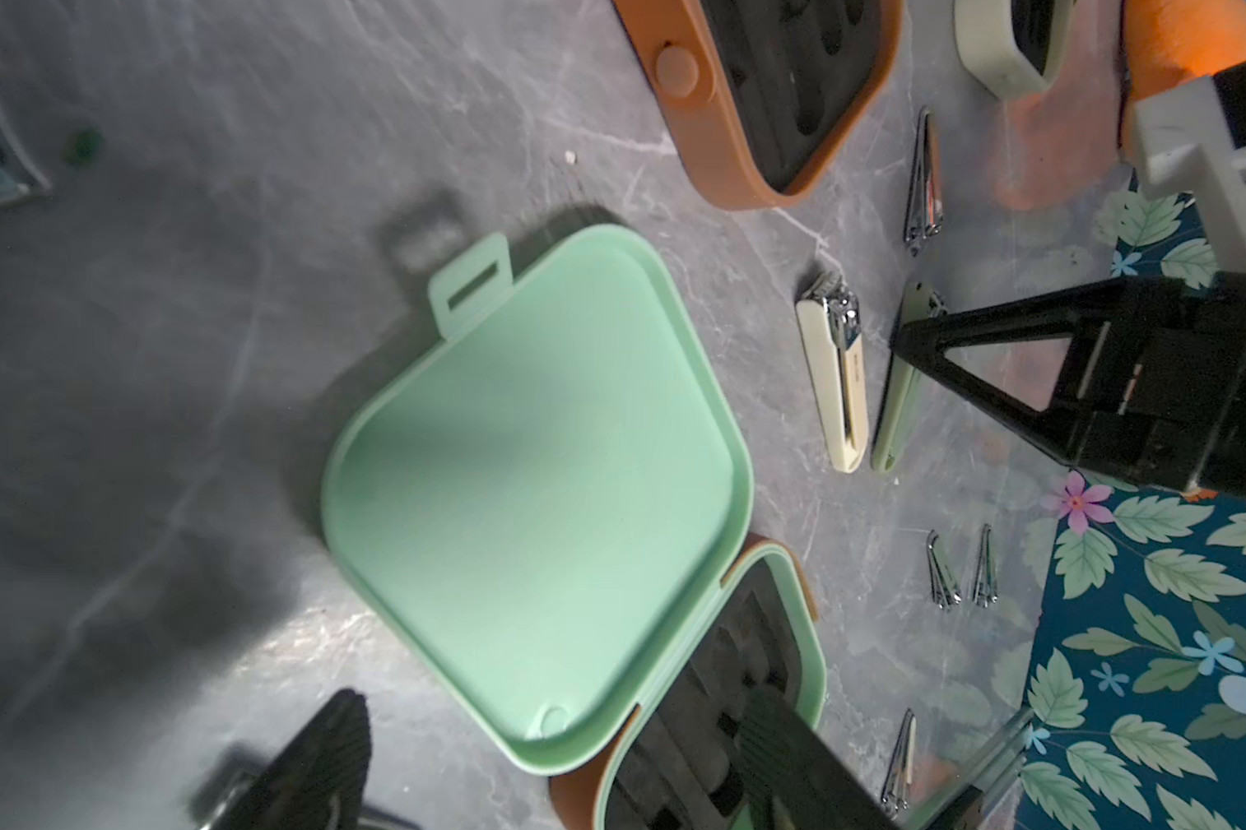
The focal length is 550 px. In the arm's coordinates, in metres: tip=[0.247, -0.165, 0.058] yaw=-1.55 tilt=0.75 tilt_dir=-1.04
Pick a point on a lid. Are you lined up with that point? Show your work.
Lid: pixel (540, 476)
Going straight down, the gripper lands at: (444, 609)
Error right in the image: about 0.028 m
Error up in the image: about 0.026 m
Image right, in the arm's axes = (cos(yaw), sin(yaw)) = (cos(-1.55), sin(-1.55)) = (0.021, -1.000)
Image up, in the arm's axes = (-sin(yaw), cos(yaw)) = (1.000, 0.021)
Move = error right * image right + error up * image up = 0.028 * (0.021, -1.000) + 0.026 * (1.000, 0.021) = (0.027, -0.027) m
Goal = tip + move = (0.247, -0.165) + (0.027, -0.027) = (0.274, -0.192) m
Length of the move = sqrt(0.027^2 + (-0.027)^2) = 0.038 m
Lined up (within 0.02 m)? 0.038 >= 0.02, so no
